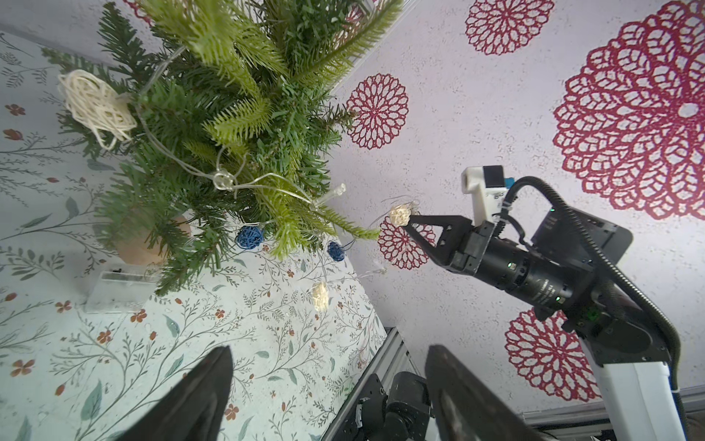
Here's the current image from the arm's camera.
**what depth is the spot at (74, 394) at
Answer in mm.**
237 mm

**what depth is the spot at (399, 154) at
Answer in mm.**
740 mm

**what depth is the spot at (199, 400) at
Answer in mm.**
72 mm

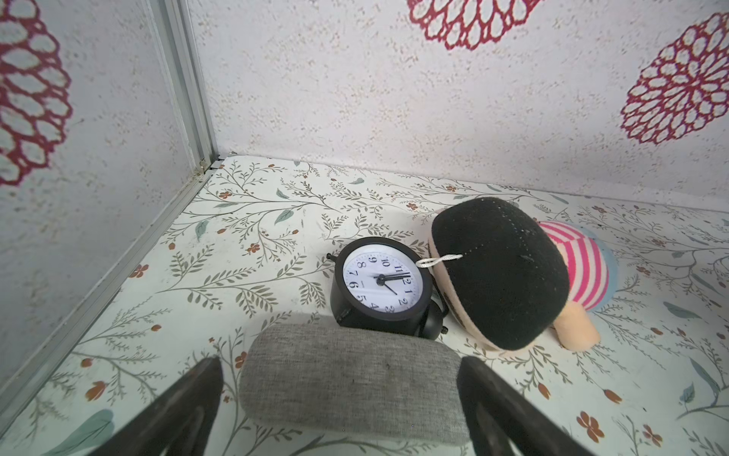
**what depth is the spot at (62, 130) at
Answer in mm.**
231 mm

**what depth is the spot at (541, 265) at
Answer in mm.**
179 mm

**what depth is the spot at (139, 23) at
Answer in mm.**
289 mm

